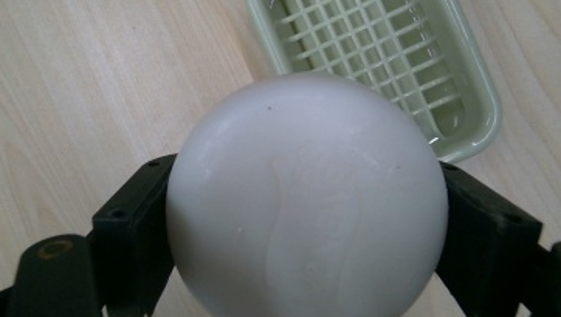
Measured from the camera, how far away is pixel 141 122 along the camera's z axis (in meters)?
0.191

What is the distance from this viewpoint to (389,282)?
0.072 meters

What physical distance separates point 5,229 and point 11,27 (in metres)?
0.123

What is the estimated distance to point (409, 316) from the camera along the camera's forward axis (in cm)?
19.8

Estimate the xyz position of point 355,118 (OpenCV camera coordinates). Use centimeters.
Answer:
(1.5, -0.8, 6.9)

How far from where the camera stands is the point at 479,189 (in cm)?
7.9

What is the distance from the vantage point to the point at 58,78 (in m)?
0.190

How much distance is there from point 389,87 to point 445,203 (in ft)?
0.351

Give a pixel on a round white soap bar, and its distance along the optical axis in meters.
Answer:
(307, 203), 0.068 meters

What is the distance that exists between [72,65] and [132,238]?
0.171 metres

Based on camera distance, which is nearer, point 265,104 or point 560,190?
point 265,104

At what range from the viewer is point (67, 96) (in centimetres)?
19.1

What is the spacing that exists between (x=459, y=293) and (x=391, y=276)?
1.9 centimetres

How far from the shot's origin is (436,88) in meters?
0.170

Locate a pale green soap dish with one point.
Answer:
(470,130)

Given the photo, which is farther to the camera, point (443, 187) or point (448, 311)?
point (448, 311)

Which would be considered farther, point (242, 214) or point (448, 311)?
point (448, 311)

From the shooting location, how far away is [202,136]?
71 millimetres

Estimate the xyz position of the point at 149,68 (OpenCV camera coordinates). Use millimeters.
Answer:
(-75, -52, 188)
